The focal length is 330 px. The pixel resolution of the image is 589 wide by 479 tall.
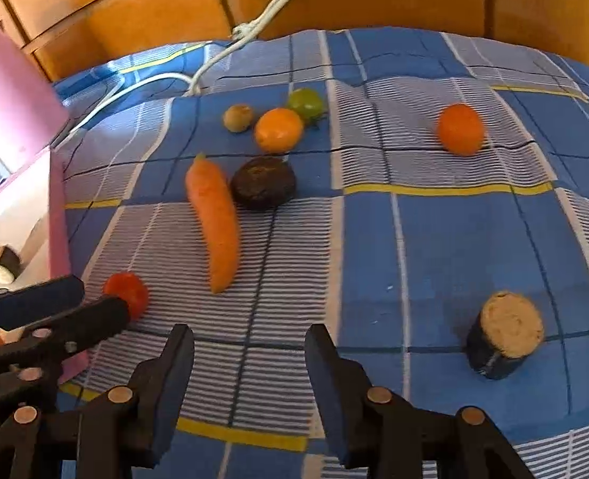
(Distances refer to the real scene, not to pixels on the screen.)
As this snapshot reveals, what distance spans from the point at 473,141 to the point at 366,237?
0.115m

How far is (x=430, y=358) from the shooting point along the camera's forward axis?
0.140 metres

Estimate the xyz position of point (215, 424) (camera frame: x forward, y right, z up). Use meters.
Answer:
(0.133, -0.034, -0.087)

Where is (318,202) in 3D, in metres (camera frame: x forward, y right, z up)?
(0.216, 0.016, 0.025)

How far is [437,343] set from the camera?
5.66 inches

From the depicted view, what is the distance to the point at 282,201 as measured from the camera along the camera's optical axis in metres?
0.211

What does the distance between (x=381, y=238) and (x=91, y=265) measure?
20.1 centimetres

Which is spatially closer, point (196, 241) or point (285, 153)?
point (196, 241)

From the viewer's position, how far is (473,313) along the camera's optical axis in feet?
0.491

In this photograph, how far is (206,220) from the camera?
0.643ft

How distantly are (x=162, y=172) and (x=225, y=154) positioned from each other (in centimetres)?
5.7

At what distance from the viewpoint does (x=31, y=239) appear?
0.788 feet

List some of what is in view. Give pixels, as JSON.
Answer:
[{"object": "tomato", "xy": [126, 292]}]

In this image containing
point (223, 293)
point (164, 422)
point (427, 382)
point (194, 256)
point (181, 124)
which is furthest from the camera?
point (181, 124)

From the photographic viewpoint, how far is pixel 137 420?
0.206 feet

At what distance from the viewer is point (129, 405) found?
6.5cm

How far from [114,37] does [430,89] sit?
1.552 ft

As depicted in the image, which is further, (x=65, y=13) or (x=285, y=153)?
(x=65, y=13)
